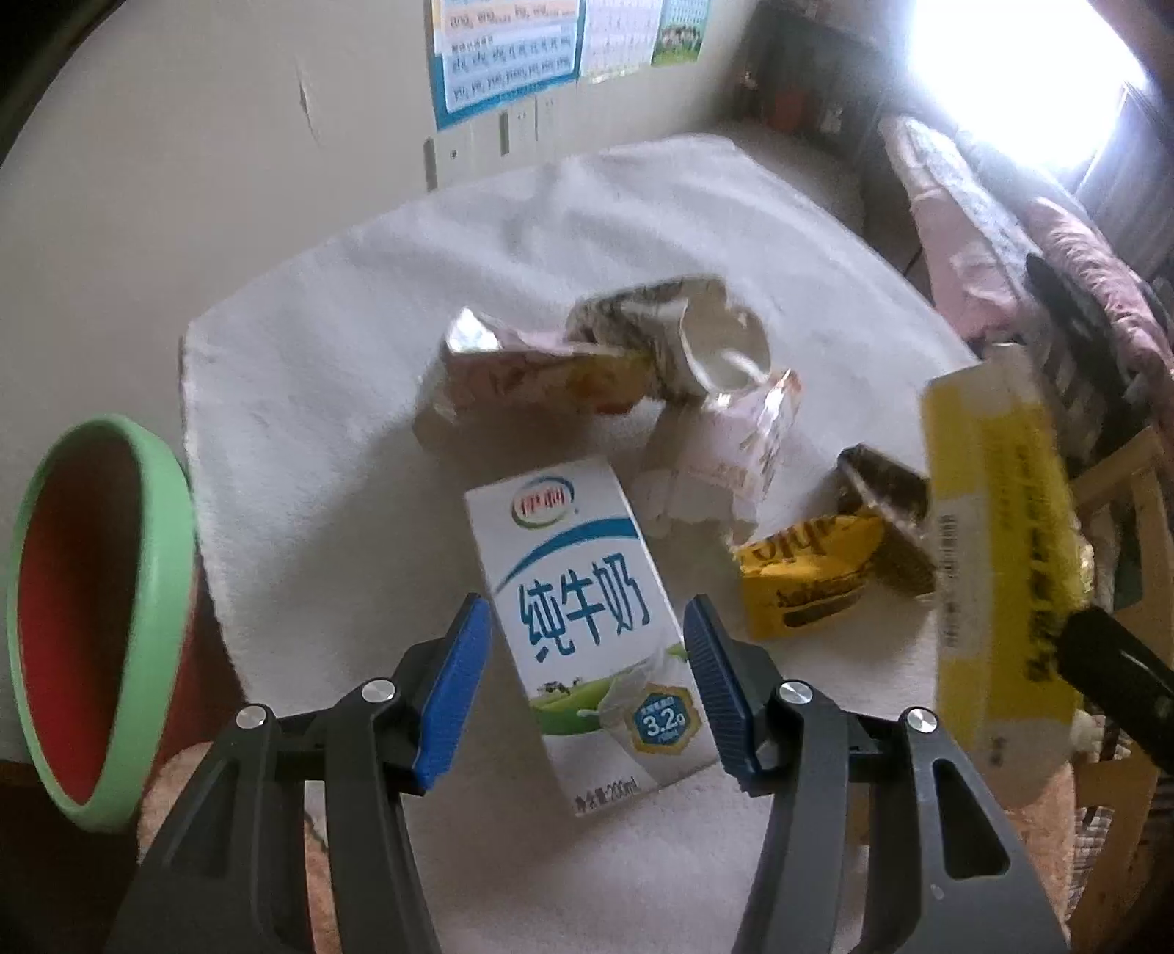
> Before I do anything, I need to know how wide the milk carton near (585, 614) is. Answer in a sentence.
To fit around the milk carton near (585, 614), the fingers should spread 4.7 cm.
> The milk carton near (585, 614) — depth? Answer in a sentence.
The milk carton near (585, 614) lies at roughly 12.3 cm from the camera.
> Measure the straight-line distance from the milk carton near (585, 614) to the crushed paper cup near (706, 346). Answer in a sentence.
The straight-line distance between the milk carton near (585, 614) and the crushed paper cup near (706, 346) is 10.3 cm.
